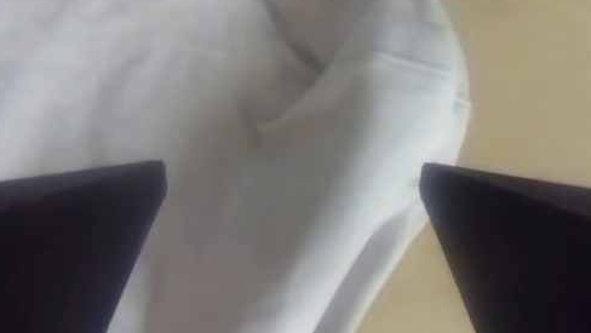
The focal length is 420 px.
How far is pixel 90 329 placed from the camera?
0.249 feet

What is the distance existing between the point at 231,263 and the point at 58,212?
14.2cm

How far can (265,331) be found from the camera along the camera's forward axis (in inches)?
5.81

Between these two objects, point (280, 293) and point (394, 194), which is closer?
point (280, 293)

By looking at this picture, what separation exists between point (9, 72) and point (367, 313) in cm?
25.6

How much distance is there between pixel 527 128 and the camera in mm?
187

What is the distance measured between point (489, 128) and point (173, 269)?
173 millimetres

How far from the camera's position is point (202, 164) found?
8.36 inches

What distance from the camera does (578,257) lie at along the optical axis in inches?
2.10

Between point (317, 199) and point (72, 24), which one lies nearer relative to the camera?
point (317, 199)

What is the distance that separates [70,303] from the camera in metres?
0.070

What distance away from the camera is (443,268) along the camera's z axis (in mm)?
185

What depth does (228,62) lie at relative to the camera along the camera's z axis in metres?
0.217

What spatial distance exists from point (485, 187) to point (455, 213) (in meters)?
0.014

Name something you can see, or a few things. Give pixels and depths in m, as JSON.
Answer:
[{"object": "shirt", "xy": [198, 68], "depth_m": 0.220}]

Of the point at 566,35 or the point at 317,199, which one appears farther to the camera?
the point at 566,35

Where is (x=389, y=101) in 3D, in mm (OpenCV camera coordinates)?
(37, -25, 160)

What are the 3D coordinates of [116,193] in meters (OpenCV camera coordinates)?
(-0.037, 0.007, 0.083)
